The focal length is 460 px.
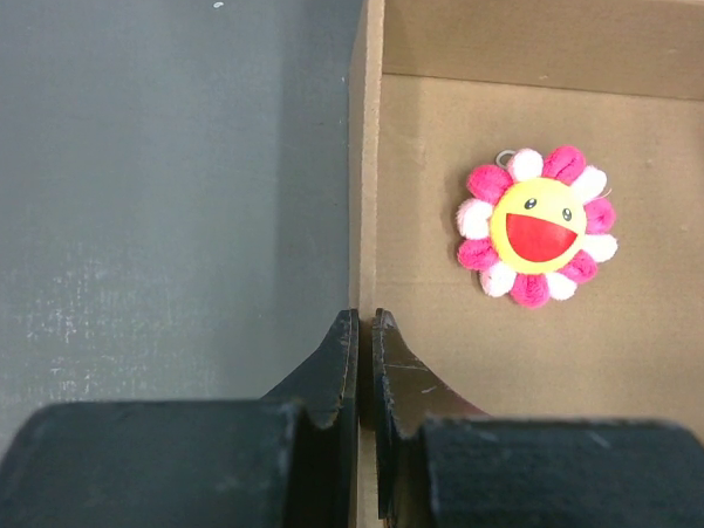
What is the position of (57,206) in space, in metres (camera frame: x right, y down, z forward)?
(-0.115, -0.023, 0.181)

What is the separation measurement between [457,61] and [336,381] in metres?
0.150

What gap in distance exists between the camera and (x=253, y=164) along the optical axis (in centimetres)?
19.2

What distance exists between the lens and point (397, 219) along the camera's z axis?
19.6 cm

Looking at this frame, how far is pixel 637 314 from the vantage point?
0.687 feet

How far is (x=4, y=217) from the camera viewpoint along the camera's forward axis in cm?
17.8

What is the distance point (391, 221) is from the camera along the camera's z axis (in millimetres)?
196

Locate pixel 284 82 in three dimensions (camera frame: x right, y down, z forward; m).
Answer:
(-0.029, -0.078, 0.196)

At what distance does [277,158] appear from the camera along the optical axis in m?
0.194

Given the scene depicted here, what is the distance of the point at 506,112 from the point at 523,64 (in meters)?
0.022

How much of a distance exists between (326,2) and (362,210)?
4.77 inches

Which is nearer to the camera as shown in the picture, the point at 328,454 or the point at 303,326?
the point at 328,454

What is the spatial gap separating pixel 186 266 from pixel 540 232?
14.3 cm

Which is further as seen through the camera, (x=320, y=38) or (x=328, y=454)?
(x=320, y=38)

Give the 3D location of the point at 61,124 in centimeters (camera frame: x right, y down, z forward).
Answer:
(-11.5, -5.5, 18.2)

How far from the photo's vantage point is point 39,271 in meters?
0.179

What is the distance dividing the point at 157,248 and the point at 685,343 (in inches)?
9.59

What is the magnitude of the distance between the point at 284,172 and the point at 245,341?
0.072m

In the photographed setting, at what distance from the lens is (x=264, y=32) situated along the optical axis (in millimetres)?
195

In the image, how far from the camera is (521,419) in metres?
0.033
